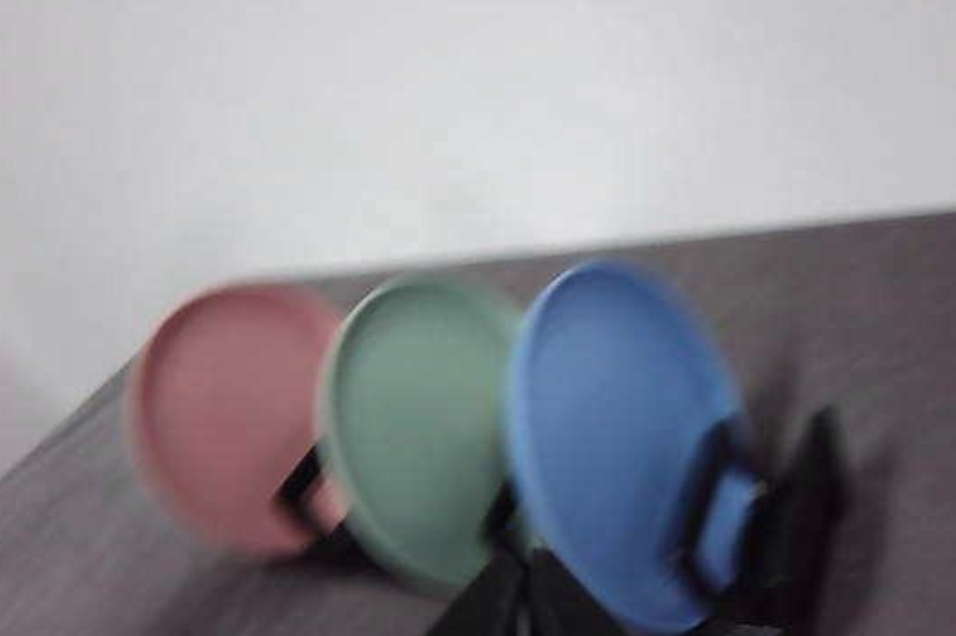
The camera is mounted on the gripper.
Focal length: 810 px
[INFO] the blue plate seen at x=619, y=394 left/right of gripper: right
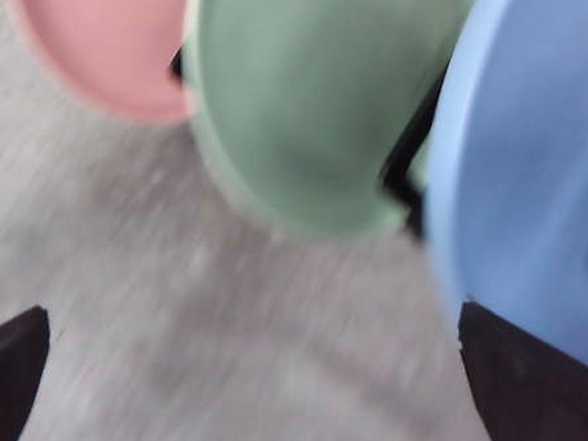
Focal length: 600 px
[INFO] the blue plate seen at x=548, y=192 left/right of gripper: right
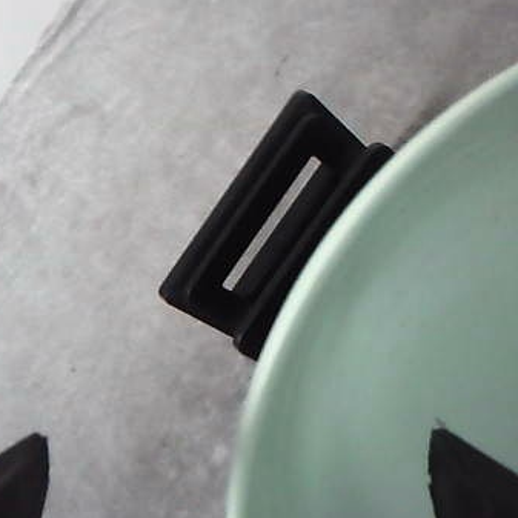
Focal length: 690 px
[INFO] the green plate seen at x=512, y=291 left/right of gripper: right
